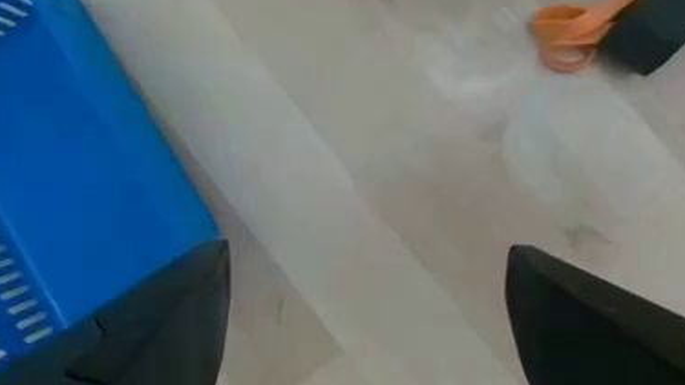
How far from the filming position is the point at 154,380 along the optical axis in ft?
0.224

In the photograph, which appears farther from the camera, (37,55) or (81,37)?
(37,55)

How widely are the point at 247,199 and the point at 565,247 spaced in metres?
0.123

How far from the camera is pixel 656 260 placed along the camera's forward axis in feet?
0.703

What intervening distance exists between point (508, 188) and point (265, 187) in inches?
3.71

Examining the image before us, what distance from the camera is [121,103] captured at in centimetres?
21.0

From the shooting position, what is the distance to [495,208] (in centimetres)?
22.3

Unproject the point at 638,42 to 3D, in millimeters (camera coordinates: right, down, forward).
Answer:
(95, -48, 192)

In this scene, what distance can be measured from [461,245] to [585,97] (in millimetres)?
70

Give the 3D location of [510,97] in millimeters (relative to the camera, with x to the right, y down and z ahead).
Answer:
(62, -35, 220)

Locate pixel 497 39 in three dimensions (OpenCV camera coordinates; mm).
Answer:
(57, -57, 219)

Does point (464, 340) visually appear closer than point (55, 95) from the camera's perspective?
Yes

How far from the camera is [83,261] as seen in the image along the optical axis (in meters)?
0.255

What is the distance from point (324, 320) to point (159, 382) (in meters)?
0.172

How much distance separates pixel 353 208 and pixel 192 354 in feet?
0.505

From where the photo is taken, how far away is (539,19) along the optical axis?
0.684 ft

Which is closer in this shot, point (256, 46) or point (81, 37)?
point (81, 37)

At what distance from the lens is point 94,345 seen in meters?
0.065

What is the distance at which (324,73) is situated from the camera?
0.232m

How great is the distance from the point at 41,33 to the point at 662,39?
0.794 ft

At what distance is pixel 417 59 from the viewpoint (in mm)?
225
